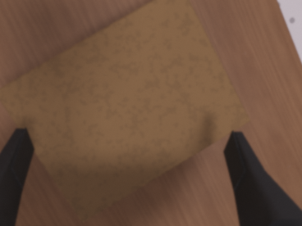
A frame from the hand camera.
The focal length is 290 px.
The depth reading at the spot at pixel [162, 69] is 6 inches.
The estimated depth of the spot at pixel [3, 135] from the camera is 6 inches.
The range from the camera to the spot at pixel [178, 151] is 6 inches.
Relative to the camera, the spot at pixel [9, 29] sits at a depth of 6 inches.
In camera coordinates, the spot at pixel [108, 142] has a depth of 6 inches.
